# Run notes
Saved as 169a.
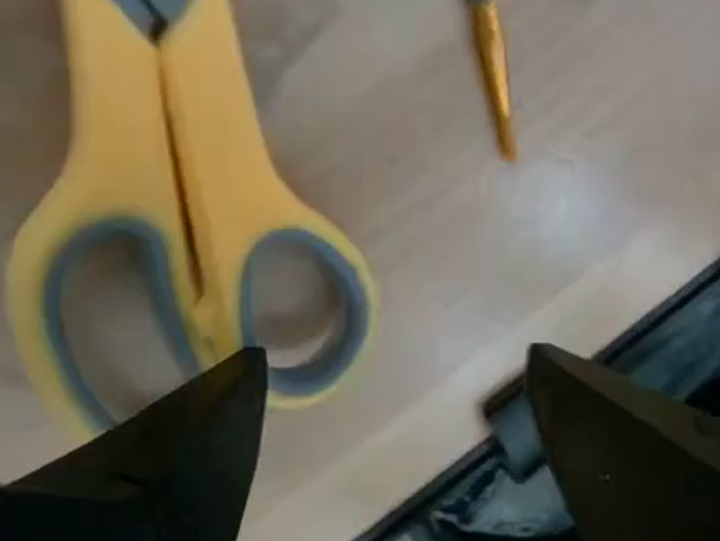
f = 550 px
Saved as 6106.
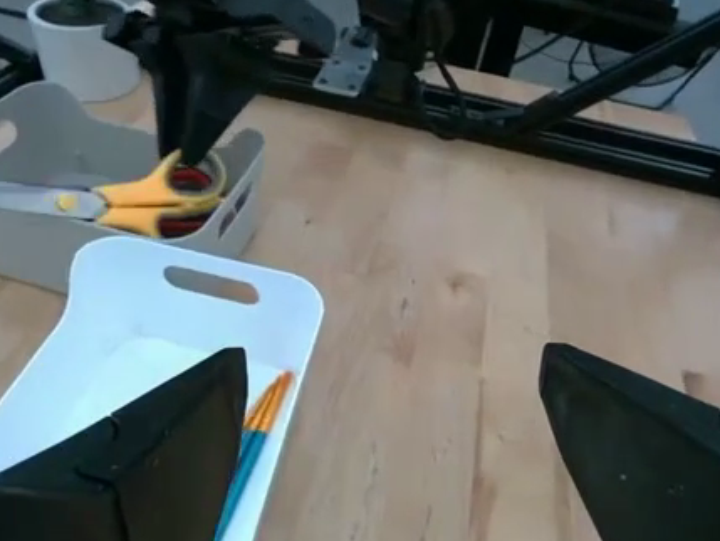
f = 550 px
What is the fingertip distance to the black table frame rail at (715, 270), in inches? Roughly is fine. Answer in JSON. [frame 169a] {"estimate_in": 7}
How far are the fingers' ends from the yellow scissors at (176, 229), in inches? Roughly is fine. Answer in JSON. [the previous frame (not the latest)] {"estimate_in": 2}
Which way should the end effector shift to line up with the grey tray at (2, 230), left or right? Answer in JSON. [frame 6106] {"estimate": "left"}
